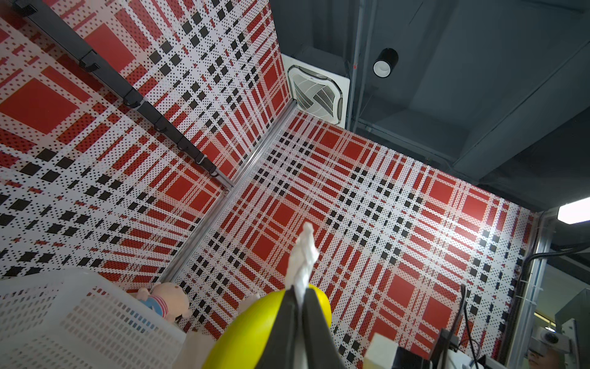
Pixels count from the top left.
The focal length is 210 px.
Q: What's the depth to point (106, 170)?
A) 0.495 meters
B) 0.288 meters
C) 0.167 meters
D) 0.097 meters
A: A
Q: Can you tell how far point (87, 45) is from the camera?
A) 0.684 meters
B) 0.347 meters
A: B
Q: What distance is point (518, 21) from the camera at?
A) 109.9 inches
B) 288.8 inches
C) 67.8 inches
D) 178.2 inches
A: C
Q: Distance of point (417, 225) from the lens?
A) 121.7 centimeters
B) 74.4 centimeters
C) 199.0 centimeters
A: B
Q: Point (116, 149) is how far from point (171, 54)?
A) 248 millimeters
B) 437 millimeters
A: A
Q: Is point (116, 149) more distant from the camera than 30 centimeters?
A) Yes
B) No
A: A
